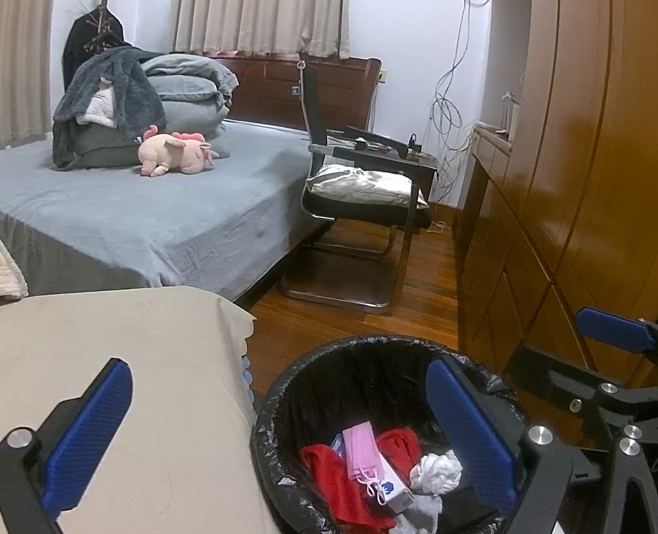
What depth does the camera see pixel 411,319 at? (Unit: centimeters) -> 151.3
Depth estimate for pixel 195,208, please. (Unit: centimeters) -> 99.1
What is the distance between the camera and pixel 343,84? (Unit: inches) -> 90.5
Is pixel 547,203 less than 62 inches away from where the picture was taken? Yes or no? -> Yes
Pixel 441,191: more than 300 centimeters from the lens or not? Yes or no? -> No
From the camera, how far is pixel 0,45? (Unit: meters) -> 1.316
